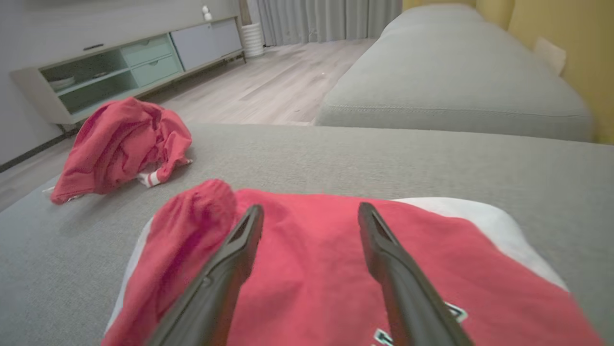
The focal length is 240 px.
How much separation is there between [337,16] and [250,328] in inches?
151.81

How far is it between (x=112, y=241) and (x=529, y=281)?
0.33m

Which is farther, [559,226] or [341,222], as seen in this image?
[559,226]

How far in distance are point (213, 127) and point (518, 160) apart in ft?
1.50

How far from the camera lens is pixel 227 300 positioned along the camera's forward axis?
0.07 m

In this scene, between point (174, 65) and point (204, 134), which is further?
point (174, 65)

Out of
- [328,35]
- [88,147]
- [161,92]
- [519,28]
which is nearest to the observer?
[88,147]

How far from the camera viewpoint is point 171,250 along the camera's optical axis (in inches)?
4.94

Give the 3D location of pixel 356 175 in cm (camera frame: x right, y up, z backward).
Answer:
(5.1, 1.8, -25.0)

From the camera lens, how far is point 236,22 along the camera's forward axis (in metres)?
2.59

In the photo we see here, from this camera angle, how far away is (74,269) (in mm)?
217

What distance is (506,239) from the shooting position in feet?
0.41

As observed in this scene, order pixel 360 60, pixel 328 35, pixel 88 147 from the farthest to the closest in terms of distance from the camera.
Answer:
pixel 328 35
pixel 360 60
pixel 88 147

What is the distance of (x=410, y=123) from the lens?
1.621 ft

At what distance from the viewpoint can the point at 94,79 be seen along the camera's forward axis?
1601 mm

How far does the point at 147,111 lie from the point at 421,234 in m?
0.36

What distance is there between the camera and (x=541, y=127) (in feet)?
1.34

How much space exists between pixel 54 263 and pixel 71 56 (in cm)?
204.7

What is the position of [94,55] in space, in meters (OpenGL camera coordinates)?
(-1.523, 0.983, -1.615)

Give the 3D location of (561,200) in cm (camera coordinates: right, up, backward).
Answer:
(21.4, -0.7, -19.0)

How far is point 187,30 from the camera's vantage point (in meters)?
2.05

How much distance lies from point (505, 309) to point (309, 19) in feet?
13.08

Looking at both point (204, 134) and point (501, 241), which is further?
point (204, 134)
